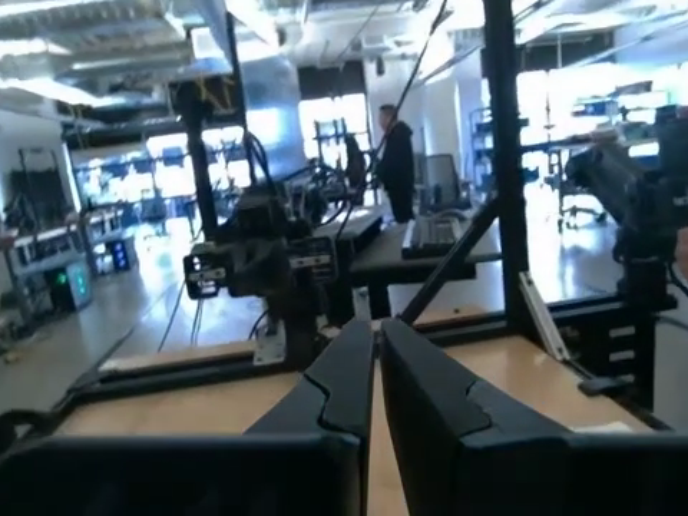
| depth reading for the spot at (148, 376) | 0.75 meters |
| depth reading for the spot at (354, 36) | 4.41 meters |
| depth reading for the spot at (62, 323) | 4.14 meters |
